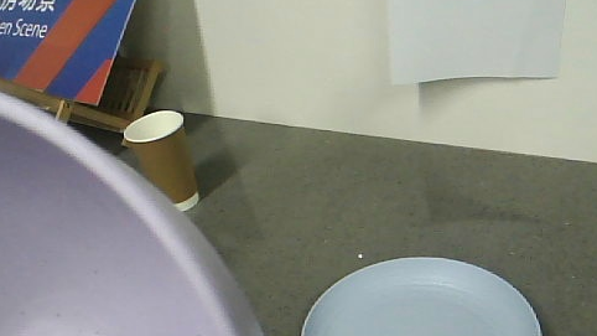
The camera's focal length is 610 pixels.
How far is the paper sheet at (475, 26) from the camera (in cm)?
72.2
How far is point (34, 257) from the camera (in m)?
0.151
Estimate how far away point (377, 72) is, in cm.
92.0
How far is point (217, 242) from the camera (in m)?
0.835
